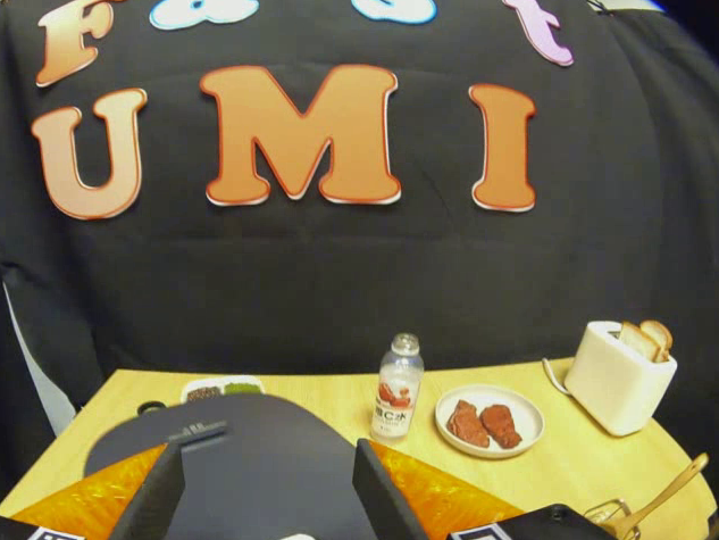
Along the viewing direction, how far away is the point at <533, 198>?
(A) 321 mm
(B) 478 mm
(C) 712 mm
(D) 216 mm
C
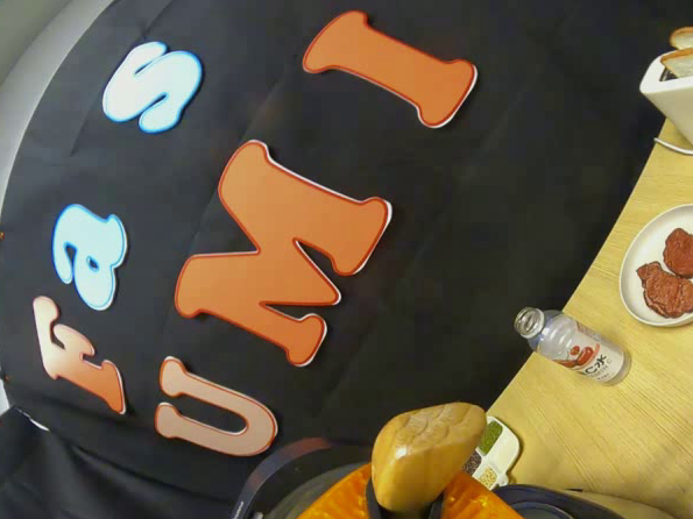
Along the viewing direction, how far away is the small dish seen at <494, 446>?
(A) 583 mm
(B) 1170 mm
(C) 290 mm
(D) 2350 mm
A
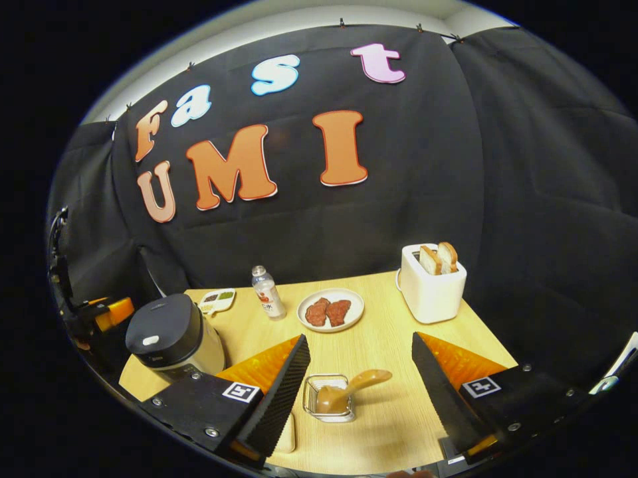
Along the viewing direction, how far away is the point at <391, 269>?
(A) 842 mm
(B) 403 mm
A
